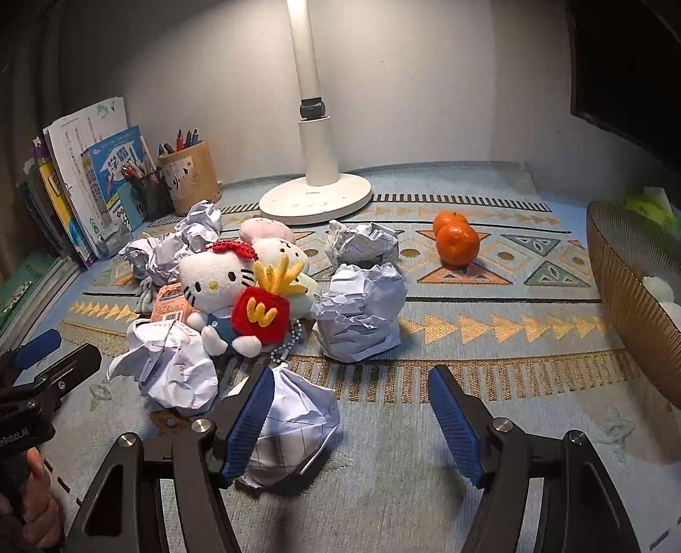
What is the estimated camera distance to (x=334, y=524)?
0.094 metres

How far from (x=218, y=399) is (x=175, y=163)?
40.6cm

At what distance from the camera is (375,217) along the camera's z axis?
332 millimetres

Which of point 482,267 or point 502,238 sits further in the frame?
point 502,238

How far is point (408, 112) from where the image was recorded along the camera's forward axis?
1.229 ft

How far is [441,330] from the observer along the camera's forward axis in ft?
0.607

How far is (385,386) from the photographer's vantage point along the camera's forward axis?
0.157m

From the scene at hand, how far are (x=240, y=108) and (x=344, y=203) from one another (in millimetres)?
288

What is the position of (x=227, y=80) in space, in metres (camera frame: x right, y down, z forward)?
(-0.200, -0.350, 0.369)

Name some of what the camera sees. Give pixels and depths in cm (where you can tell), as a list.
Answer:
- ribbed brown basket (638, 312)
- paper ball (301, 411): 12.4 cm

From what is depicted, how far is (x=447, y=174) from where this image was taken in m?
0.410

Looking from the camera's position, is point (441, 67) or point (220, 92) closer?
point (441, 67)

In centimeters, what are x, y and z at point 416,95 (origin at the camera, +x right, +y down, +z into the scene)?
(11.5, -28.7, 35.4)

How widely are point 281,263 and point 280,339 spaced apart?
0.050 m

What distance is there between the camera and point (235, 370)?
0.581 feet

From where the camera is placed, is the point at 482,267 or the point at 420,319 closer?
the point at 420,319

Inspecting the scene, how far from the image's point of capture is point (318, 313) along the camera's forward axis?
0.153 m

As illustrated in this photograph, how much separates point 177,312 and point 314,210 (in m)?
0.198
